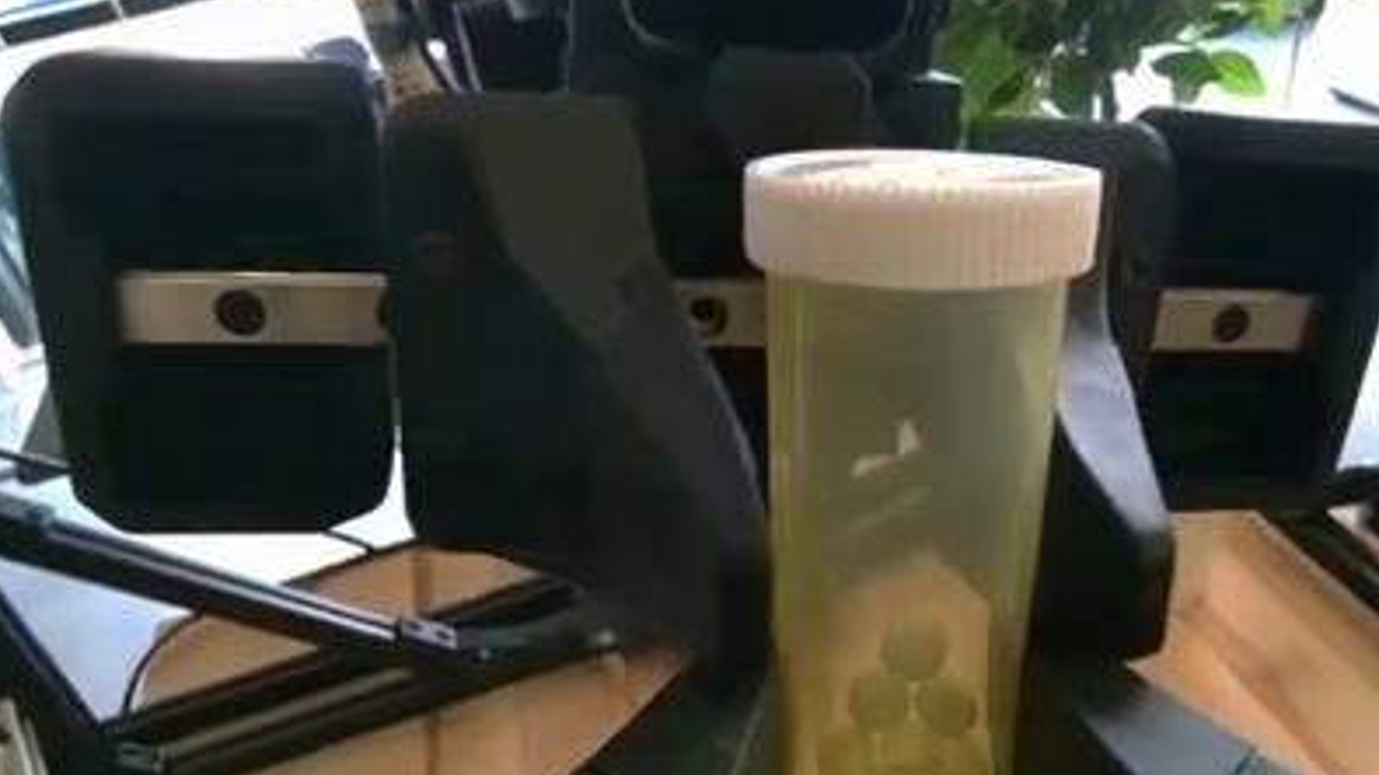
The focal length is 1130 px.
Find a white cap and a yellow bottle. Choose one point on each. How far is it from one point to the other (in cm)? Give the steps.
White cap: pixel (860, 218), depth ≈ 8.1 cm
Yellow bottle: pixel (923, 246), depth ≈ 8.1 cm
Gap in the image plane ≈ 0.5 cm
Depth gap = 8.1 − 8.1 = 0.0 cm
Total distance = √(gap in the image plane² + depth gap²) = √(0.5² + 0.0²) = 0.5 cm
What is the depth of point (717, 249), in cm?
15.9
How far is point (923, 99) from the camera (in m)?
0.154
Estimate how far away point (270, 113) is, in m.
0.135
